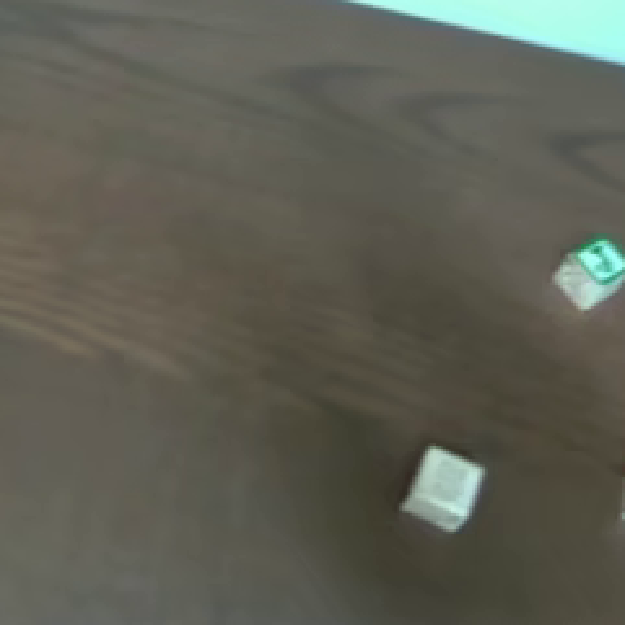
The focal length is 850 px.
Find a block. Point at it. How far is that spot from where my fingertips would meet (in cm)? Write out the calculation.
Where the fingertips would meet: pixel (288, 552), depth: about 9.5 cm
Block: pixel (442, 491), depth: about 43.4 cm
Forward = object depth - fingertip depth = 43.4 - 9.5 = 33.9 cm
Right of the fingertips: about 7.6 cm
Down from the fingertips: about 8.8 cm
Straight-line distance = sqrt(forward^2 + right^2 + down^2) = sqrt(33.9^2 + 7.6^2 + 8.8^2) = 35.8 cm
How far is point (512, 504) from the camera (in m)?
0.46
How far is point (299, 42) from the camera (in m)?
0.65
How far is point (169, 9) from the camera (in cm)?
65.0
